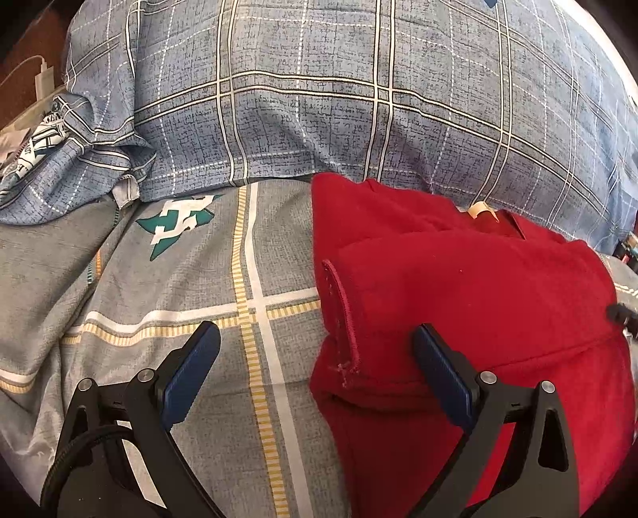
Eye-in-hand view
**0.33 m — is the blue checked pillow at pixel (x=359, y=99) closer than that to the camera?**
Yep.

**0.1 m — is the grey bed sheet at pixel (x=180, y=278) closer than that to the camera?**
Nope.

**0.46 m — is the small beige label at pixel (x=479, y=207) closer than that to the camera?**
Yep.

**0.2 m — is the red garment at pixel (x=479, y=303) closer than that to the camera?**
Yep.

